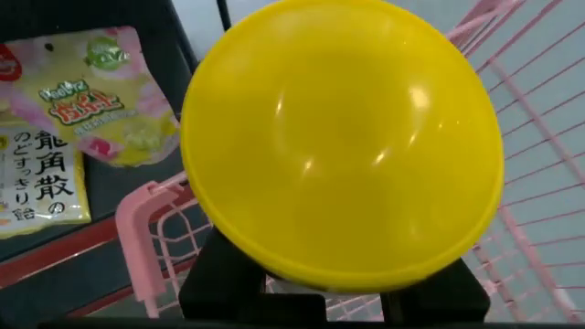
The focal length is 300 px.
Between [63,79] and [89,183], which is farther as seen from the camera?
[89,183]

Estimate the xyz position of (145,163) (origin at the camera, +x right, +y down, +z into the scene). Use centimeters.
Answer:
(-22.4, -0.7, 46.5)

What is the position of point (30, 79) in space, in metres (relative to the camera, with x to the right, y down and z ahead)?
(-0.278, -0.094, 0.323)

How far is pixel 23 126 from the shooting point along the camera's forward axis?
0.456 m

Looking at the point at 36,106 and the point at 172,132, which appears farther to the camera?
the point at 172,132

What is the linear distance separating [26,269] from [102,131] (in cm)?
24.6

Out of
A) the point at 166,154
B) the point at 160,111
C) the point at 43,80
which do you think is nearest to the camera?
the point at 43,80

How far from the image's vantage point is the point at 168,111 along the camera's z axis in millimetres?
415

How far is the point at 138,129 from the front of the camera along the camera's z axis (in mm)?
406

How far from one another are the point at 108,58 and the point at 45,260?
328 mm

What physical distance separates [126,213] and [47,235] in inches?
11.90

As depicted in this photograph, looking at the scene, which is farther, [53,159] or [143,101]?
[53,159]

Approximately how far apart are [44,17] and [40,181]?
24.8cm

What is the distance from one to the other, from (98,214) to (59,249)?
74 mm

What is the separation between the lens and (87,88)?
0.337 m

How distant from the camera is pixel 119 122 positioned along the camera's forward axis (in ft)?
1.276

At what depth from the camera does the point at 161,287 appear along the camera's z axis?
22.6 centimetres

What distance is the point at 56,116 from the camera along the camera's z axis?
358mm

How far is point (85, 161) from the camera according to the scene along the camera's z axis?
469mm

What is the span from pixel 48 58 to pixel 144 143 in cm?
14.7

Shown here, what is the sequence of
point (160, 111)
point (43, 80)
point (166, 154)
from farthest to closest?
point (166, 154)
point (160, 111)
point (43, 80)

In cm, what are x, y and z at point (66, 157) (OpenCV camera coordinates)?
(-33.6, -1.5, 45.1)

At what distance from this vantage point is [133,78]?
1.112 feet
